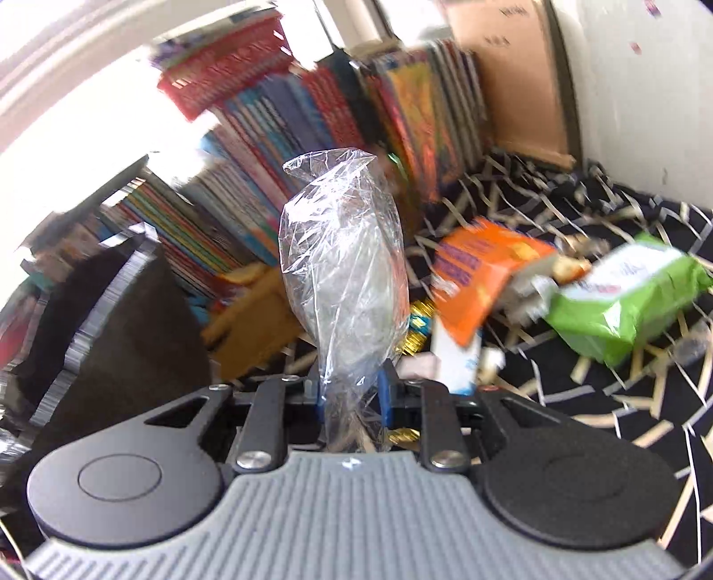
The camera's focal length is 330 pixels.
Question: Distance from camera: which is greater, the spot at (x=242, y=155) or the spot at (x=90, y=362)? Answer in JSON.
Answer: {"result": "spot at (x=242, y=155)"}

Question: Now find how far the spot at (x=420, y=545) is from the spot at (x=601, y=350). Answer in millimetres. Answer in JSON.
Answer: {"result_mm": 286}

Question: Tell me which of the spot at (x=428, y=81) and the spot at (x=420, y=545) is more distant from the lens. Answer in JSON.
Answer: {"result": "spot at (x=428, y=81)"}

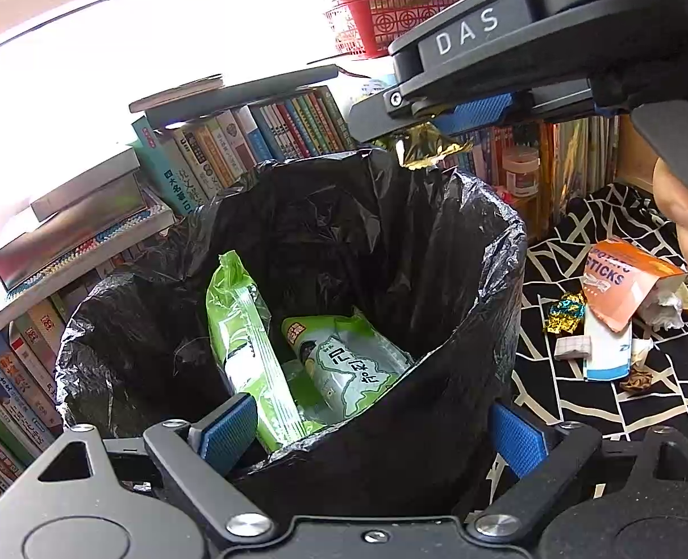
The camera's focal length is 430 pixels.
Question: Now find how far the spot at (x=153, y=17) is from the spot at (x=507, y=147). Answer in millimetres. Answer in JSON.
Answer: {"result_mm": 534}

Question: Tell me which of the spot at (x=658, y=311) and the spot at (x=507, y=147) is more distant from the lens. Answer in JSON.
Answer: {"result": "spot at (x=507, y=147)"}

